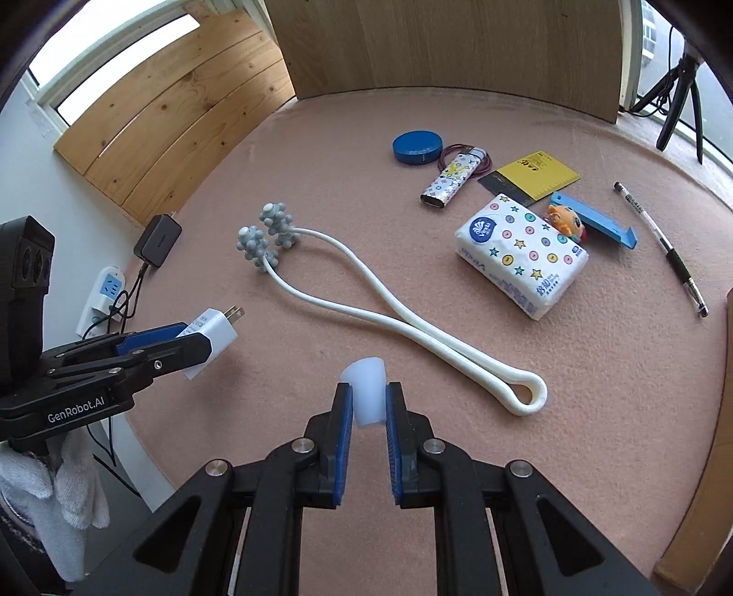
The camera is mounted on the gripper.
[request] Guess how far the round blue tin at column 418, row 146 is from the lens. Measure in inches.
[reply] 9.1 inches
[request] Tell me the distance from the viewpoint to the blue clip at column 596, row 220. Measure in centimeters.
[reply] 14.8 centimeters
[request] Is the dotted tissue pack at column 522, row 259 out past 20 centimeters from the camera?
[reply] No
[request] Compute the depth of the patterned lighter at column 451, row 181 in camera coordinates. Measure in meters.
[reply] 0.202 meters
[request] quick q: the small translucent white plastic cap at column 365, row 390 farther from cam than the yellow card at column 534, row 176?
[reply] No
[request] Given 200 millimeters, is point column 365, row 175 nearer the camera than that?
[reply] No
